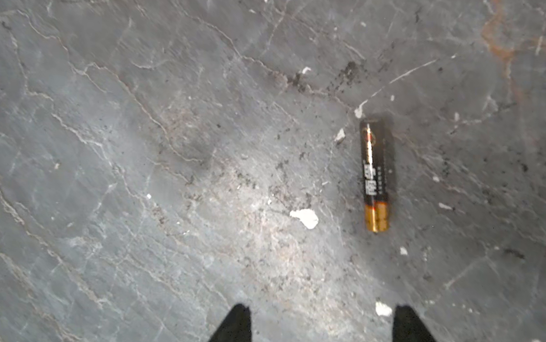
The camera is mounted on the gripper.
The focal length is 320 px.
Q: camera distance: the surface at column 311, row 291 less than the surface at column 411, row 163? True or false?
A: False
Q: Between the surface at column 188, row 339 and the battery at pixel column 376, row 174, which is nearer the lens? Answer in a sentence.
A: The battery at pixel column 376, row 174 and the surface at column 188, row 339 differ in depth, and the closer of them is the battery at pixel column 376, row 174.
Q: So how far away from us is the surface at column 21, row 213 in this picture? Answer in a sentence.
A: The surface at column 21, row 213 lies at roughly 19.7 centimetres from the camera.
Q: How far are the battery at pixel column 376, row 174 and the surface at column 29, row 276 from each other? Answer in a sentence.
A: The segment joining the battery at pixel column 376, row 174 and the surface at column 29, row 276 has a length of 19.3 centimetres.
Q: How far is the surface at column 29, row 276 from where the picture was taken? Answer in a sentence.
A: From the lens, the surface at column 29, row 276 is about 20.3 centimetres away.
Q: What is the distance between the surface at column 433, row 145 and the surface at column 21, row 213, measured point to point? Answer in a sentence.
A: The distance of the surface at column 433, row 145 from the surface at column 21, row 213 is about 21.2 centimetres.
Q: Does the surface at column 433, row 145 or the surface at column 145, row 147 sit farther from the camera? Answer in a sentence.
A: Of the pair the surface at column 433, row 145 and the surface at column 145, row 147, the one farther out is the surface at column 145, row 147.
